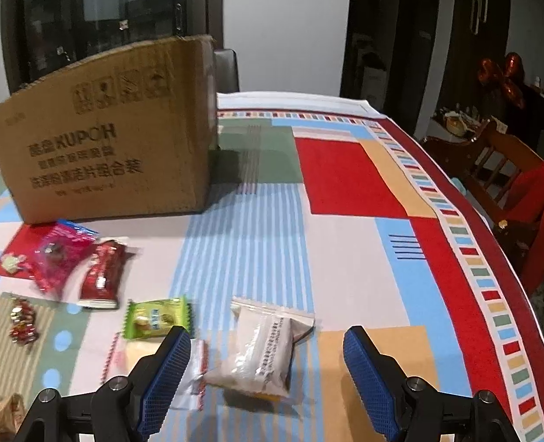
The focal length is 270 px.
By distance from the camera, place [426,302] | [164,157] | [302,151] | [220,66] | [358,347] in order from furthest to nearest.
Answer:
[220,66]
[302,151]
[164,157]
[426,302]
[358,347]

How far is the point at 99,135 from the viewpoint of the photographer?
0.566ft

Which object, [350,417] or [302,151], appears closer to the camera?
[350,417]

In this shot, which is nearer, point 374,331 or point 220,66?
point 374,331

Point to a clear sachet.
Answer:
[193, 375]

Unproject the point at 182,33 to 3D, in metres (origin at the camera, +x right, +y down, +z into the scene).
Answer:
(-0.453, -1.010, 1.114)

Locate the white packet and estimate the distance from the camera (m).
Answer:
(263, 356), 0.114 m

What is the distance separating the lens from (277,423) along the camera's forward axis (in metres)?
0.11

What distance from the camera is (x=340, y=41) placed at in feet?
3.56

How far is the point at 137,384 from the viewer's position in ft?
0.22

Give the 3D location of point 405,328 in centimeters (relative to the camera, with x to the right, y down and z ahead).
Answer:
(9.1, 7.0, 15.4)

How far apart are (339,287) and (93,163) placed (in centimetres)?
22.0

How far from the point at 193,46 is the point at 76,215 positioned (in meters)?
0.19

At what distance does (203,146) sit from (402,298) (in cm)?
20.1

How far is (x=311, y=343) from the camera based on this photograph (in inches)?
5.81

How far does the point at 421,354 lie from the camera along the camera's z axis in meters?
0.14

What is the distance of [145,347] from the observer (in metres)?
0.13

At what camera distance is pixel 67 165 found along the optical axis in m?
0.18

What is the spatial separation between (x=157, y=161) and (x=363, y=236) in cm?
18.0
